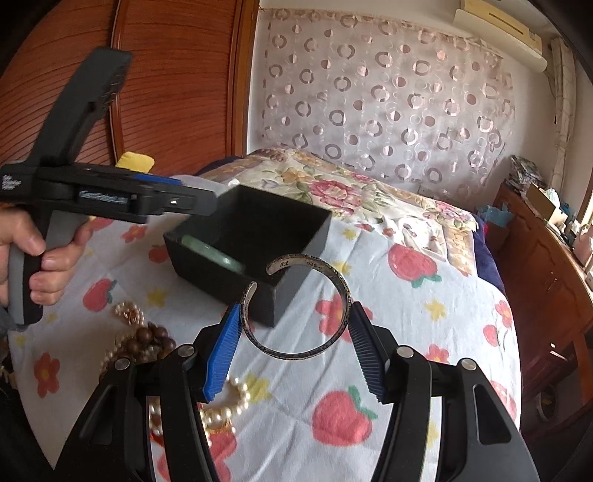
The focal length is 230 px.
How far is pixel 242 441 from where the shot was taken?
0.378 ft

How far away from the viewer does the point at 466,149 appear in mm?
1353

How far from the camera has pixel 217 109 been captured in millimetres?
1007

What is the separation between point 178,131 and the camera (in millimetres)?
851

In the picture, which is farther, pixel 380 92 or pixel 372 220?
pixel 380 92

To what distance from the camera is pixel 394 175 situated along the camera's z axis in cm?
180.8

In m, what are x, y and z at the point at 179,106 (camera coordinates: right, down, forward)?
(-0.521, -0.646, 0.782)

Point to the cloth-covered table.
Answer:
(426, 352)

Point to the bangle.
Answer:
[211, 250]

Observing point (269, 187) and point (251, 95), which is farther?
point (251, 95)

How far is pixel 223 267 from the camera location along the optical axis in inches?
6.68

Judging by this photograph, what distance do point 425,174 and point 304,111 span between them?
1212 mm

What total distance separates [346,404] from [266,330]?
9.4cm

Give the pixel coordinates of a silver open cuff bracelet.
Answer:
(293, 354)

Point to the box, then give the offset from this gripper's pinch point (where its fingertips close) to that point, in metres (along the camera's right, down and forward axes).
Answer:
[272, 225], offset (-0.029, -0.066, 0.148)

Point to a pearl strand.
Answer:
[230,404]

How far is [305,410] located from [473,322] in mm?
222

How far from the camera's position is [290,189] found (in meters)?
1.009

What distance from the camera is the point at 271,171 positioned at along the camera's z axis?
1.101m

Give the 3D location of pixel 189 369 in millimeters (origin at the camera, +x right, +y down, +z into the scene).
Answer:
(-38, 43, 68)

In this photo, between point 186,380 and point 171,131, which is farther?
point 171,131

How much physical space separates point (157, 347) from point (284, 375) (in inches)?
4.16
